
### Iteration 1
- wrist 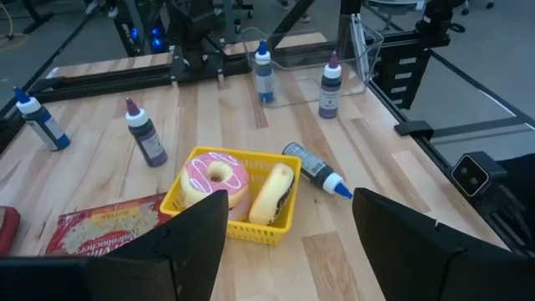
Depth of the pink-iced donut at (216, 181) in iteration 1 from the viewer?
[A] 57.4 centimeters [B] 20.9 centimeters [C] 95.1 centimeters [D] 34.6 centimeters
D

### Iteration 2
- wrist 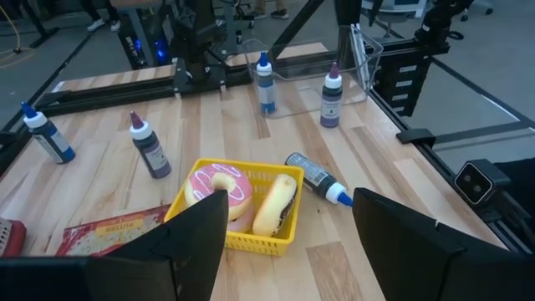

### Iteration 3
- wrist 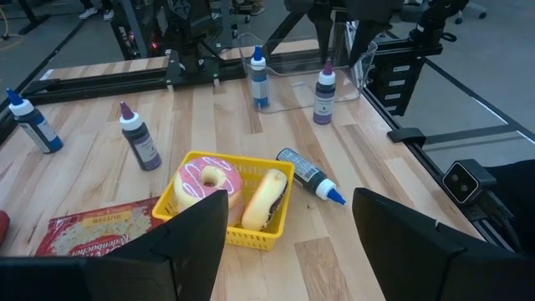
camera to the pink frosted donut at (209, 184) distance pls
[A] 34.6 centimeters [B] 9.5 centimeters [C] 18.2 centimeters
A
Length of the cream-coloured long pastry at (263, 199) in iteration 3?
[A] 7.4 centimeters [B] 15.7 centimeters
A
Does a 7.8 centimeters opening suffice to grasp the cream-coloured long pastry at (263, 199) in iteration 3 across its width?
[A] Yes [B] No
A
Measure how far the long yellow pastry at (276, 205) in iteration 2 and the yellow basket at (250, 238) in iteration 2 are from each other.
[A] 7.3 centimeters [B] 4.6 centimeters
B
